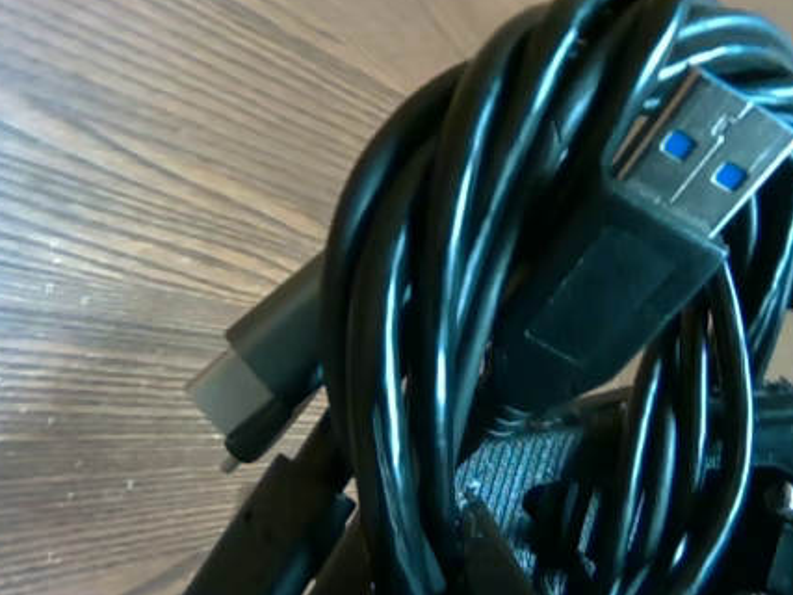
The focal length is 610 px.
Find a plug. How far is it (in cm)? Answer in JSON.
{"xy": [634, 253], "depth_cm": 8.3}
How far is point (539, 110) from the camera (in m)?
0.079
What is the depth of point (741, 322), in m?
0.106
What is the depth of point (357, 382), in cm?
7.7
